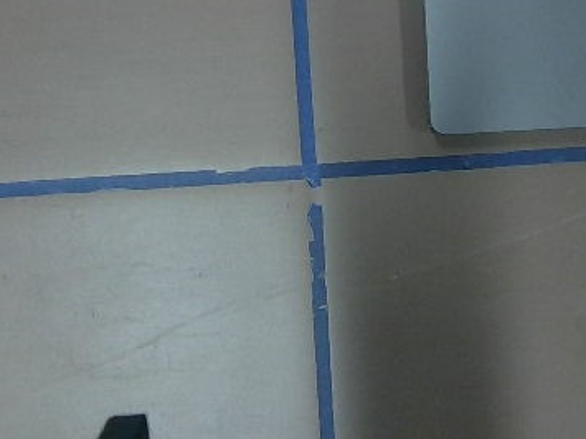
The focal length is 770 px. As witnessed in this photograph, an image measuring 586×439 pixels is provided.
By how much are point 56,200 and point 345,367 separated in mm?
223

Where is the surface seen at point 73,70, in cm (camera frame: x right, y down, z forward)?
(-14.5, -9.9, 50.5)

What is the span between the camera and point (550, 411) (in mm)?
526

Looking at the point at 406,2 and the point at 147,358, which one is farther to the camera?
the point at 147,358

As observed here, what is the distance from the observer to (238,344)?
0.525 meters

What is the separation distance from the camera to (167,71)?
50.4 centimetres

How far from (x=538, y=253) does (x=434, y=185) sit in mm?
84

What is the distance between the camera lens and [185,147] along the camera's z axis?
20.07 inches

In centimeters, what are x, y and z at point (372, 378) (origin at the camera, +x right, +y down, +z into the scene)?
(5.4, 10.7, 52.6)

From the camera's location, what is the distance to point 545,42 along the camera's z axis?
486 mm

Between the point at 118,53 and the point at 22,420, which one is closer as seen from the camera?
the point at 118,53

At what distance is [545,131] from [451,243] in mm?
98

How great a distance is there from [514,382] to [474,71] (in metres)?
0.211

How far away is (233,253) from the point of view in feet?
1.698

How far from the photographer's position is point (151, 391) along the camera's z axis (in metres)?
0.531

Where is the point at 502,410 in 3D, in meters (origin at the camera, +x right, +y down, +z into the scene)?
(0.142, 0.129, 0.526)

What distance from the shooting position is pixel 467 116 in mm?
492

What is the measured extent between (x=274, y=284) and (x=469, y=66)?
0.193 meters

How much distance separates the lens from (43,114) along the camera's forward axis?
50.9 centimetres

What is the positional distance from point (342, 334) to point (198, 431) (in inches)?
4.61
